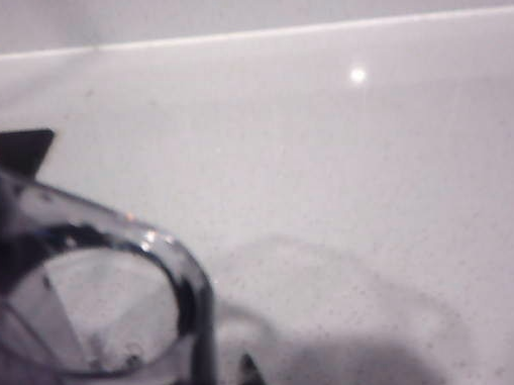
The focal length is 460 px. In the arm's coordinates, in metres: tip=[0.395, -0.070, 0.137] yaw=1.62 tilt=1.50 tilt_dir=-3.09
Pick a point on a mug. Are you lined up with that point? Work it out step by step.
Mug: pixel (98, 297)
Going straight down, the gripper lands: below the picture
Error right in the picture ≈ -0.048 m
Error up in the picture ≈ 0.059 m
Picture right, in the arm's axes = (cos(yaw), sin(yaw)) = (cos(1.62), sin(1.62)) = (-0.049, 0.999)
Picture up, in the arm's axes = (-sin(yaw), cos(yaw)) = (-0.999, -0.049)
Move = error right × picture right + error up × picture up = -0.048 × (-0.049, 0.999) + 0.059 × (-0.999, -0.049) = (-0.057, -0.051) m
Goal = tip + move = (0.395, -0.070) + (-0.057, -0.051) = (0.338, -0.121) m
Distance to move = √((-0.057)² + (-0.051)²) = 0.076 m
Lined up (within 0.02 m)? 0.076 ≥ 0.02, so no
